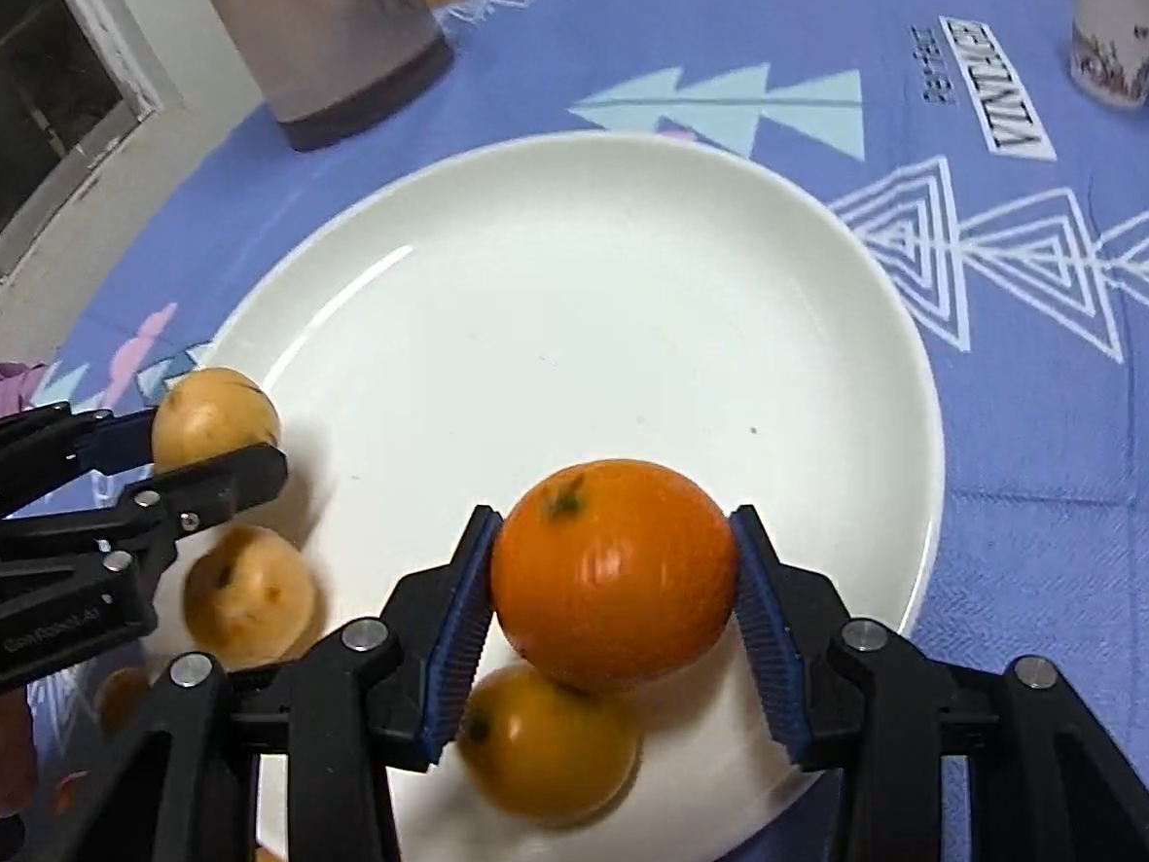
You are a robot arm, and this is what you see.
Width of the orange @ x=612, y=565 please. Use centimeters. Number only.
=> 4
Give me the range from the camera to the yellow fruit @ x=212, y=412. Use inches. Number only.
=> 6
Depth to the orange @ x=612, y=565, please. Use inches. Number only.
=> 4
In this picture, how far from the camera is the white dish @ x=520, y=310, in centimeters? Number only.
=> 21
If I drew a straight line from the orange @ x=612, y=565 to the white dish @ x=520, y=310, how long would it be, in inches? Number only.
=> 5
